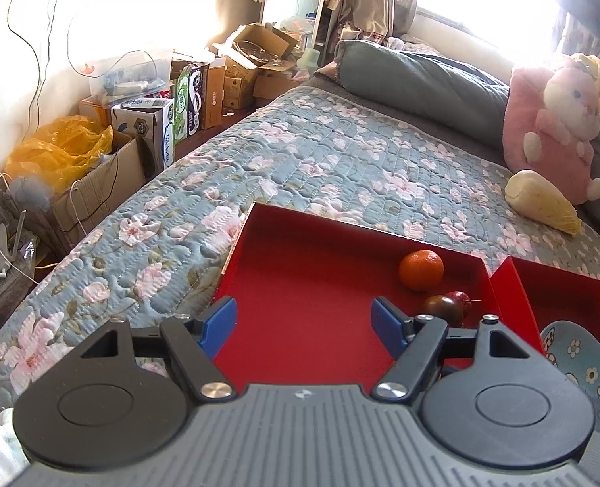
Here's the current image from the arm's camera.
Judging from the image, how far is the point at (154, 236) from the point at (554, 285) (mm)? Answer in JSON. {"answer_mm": 424}
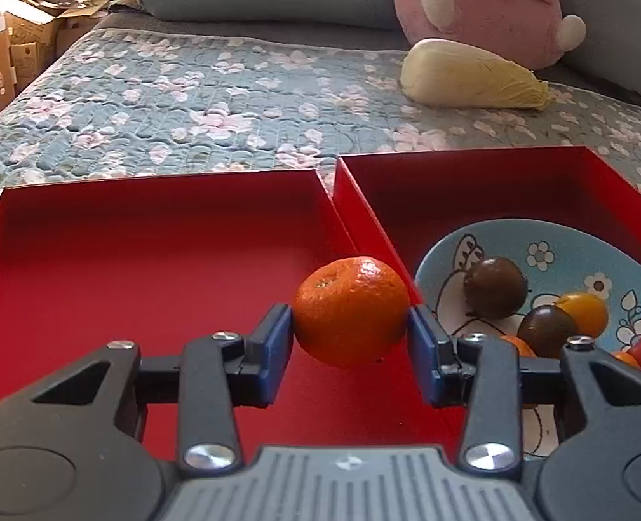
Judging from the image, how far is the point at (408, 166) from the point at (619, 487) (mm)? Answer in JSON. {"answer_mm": 291}
